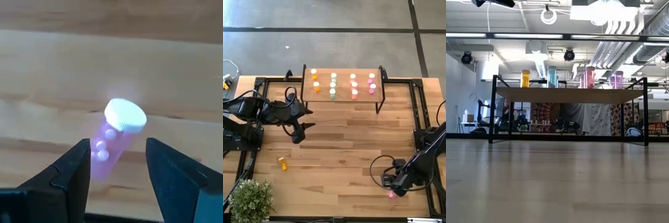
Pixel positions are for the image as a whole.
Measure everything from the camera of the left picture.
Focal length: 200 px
- The gripper tips — how far from the magenta bottle at (113,139), in m?
- 0.042 metres
